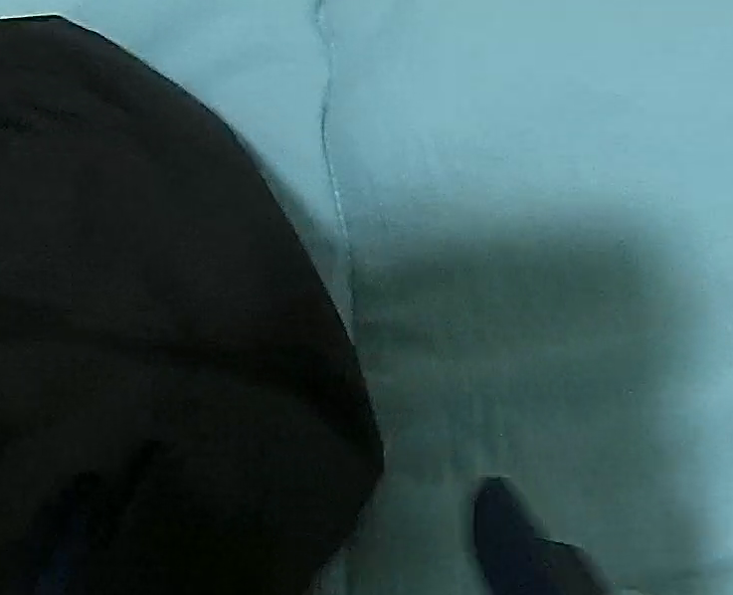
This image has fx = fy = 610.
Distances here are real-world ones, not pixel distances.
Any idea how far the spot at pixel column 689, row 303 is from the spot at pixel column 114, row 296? ~0.14 m
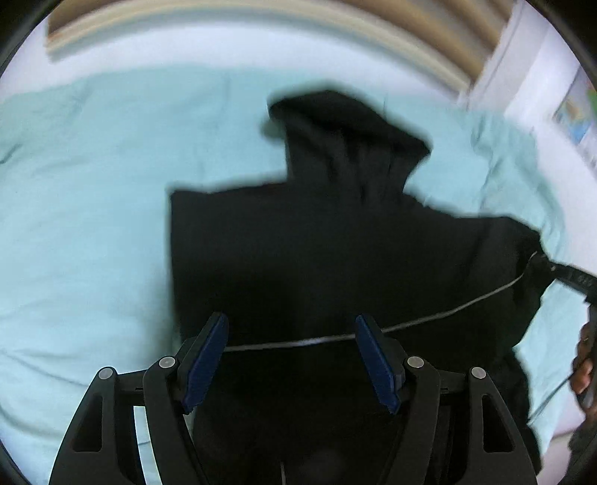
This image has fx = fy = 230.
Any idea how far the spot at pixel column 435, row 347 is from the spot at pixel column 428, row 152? ~0.34 m
